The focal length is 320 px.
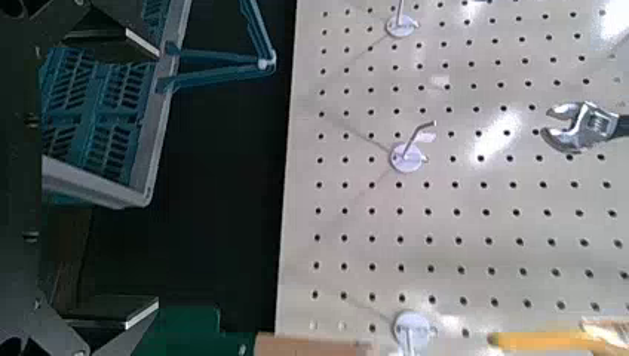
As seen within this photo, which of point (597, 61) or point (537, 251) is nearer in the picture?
point (537, 251)

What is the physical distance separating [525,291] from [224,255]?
30.8 cm

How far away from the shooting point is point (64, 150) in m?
0.319

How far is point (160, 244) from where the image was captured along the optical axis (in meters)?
0.379

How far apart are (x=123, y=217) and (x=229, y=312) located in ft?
0.590

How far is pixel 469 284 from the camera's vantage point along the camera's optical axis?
308 millimetres

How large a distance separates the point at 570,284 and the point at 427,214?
0.140m

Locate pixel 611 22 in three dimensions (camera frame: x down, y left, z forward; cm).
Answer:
(-17.6, -33.1, 35.8)

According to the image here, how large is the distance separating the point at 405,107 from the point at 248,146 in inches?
7.60

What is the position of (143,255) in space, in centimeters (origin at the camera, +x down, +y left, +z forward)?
(9.0, 20.5, 37.8)

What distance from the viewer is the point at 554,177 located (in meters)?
0.323

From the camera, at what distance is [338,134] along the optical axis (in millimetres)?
370

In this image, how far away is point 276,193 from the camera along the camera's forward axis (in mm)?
375

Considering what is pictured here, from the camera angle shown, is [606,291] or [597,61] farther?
[597,61]

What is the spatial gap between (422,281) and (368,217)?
8.1 cm

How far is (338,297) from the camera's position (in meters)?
0.323

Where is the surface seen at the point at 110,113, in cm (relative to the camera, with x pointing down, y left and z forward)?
(-6.8, 20.8, 32.3)

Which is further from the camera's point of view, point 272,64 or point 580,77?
point 580,77

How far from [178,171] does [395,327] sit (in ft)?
1.002

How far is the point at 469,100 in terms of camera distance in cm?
35.8

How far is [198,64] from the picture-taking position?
43.5 centimetres
